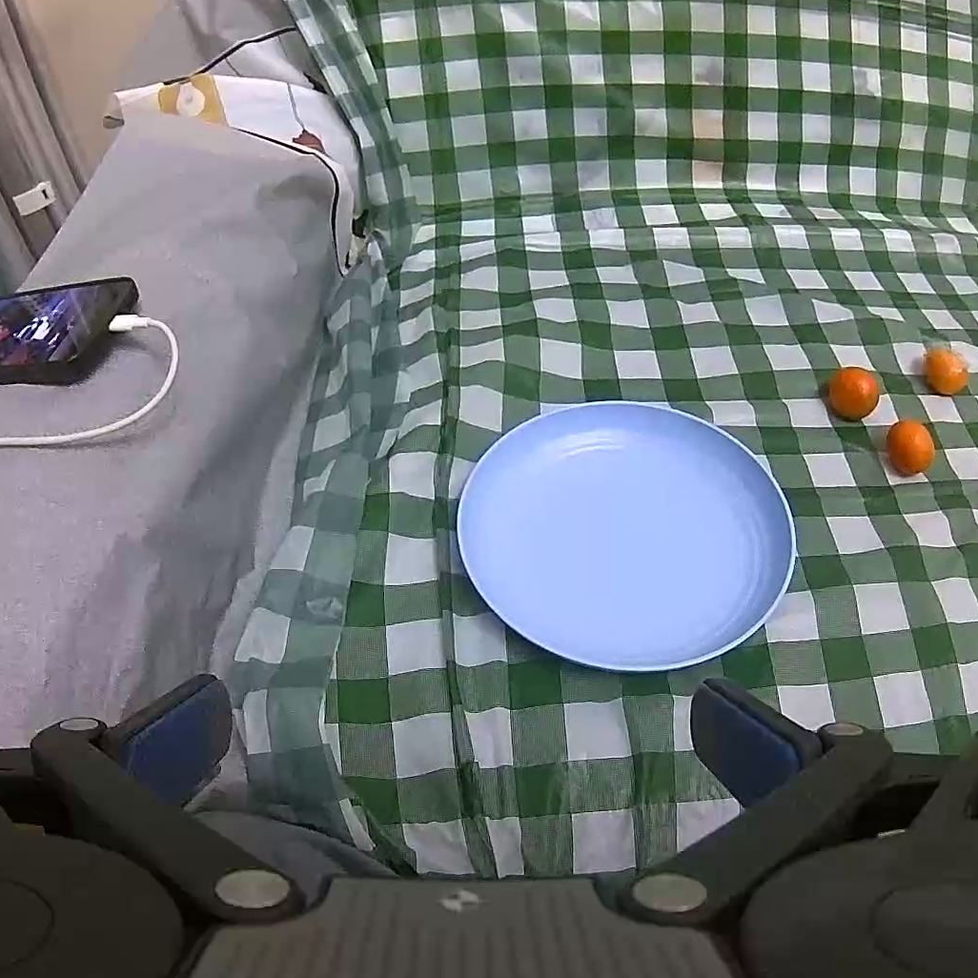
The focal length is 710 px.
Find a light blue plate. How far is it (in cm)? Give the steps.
Position in the image: (625, 535)
Edge pixels: (458, 536), (794, 536)
Span in the image = 794 - 458 = 336 px
True span ≈ 19.4 cm
Depth = focal length × true span / span in the image = 710 × 19.4 / 336 = 41.0 cm
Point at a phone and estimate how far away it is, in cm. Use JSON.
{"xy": [48, 333], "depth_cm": 32.3}
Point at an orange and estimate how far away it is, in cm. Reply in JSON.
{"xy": [911, 449], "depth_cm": 40.6}
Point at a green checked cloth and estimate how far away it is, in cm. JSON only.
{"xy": [700, 144], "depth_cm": 62.0}
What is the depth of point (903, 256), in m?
0.57
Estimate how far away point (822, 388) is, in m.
0.48
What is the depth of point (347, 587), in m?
0.39
